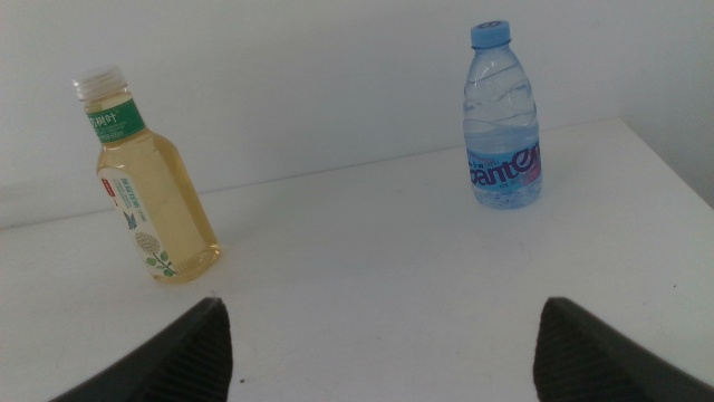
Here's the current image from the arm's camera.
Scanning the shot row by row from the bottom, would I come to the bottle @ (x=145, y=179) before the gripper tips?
No.
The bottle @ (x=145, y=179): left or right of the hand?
That's left.
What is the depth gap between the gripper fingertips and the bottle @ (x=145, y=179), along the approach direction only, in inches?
Looks like 12.5 in.
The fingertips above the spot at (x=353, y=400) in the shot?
Yes.
